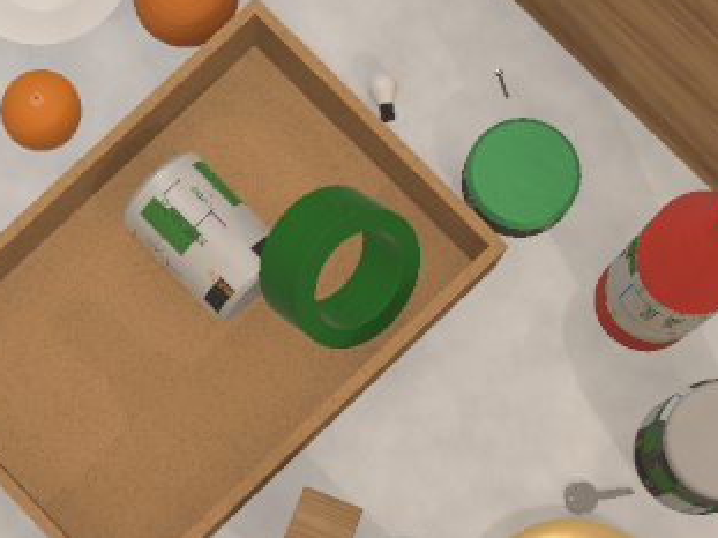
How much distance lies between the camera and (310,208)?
1.310 m

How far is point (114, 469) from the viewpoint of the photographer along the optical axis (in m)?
1.365

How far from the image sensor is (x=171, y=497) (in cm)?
136.3

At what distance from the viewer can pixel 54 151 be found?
1415 mm

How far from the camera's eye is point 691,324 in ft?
4.265

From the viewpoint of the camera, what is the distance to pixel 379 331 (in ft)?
4.445

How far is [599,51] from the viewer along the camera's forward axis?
140.7 centimetres

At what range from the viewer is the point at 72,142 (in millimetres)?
1418
